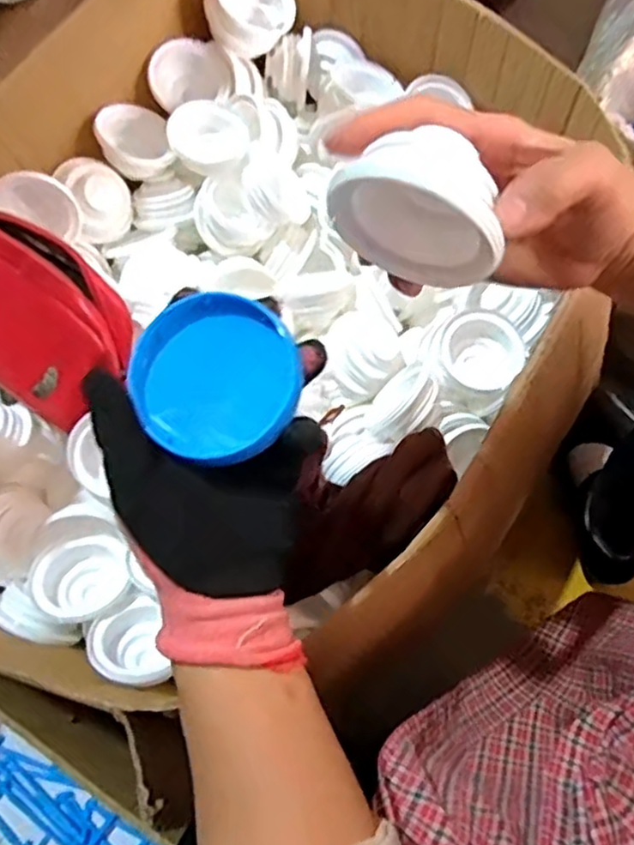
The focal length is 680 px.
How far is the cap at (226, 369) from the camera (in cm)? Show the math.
Endpoints: (126, 379), (305, 379)
True size ~ 8.5 cm
Apparent size = 305 - 126 = 179 px
Depth = focal length * true size / apparent size = 680 * 8.5 / 179 = 32.3 cm
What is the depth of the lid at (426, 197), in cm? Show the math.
Endpoints: (326, 194), (498, 194)
True size ~ 7.1 cm
Apparent size = 498 - 326 = 172 px
Depth = focal length * true size / apparent size = 680 * 7.1 / 172 = 28.1 cm
